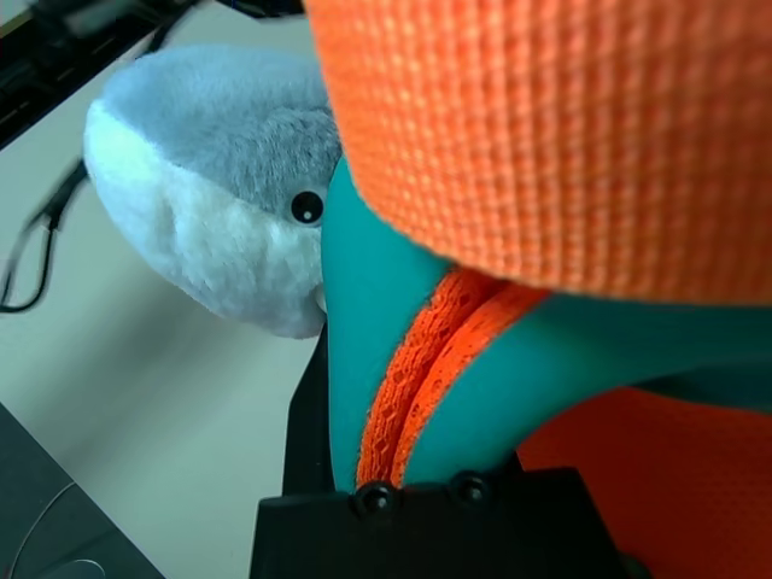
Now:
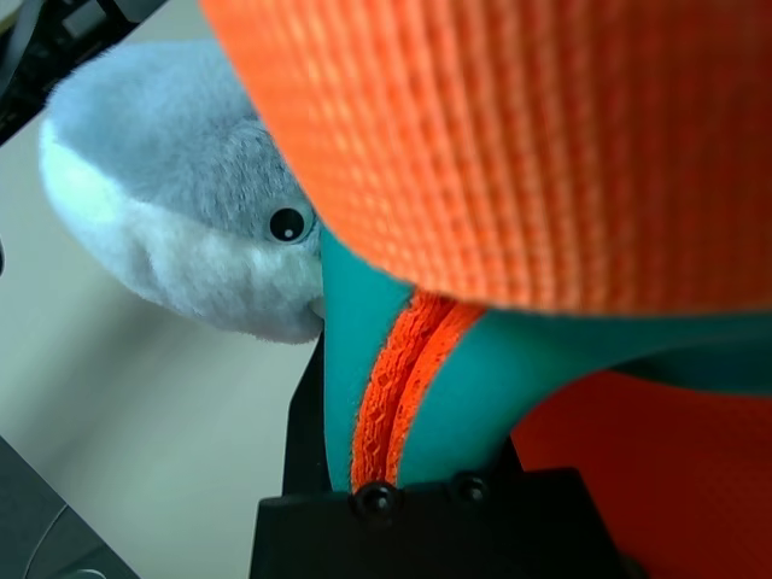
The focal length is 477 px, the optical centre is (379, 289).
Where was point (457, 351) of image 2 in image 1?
moved
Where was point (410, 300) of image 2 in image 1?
moved
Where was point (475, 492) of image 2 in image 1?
on the gripper
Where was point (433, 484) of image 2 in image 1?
on the gripper
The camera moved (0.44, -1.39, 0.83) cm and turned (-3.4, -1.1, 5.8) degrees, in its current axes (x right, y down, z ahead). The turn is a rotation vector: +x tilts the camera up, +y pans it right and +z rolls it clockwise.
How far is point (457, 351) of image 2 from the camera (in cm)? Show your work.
Same point in image 1: it moved, so can't triangulate
Depth by eye ≈ 6.4 cm
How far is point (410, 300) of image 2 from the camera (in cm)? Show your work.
Same point in image 1: it moved, so can't triangulate
Depth by eye ≈ 6.4 cm
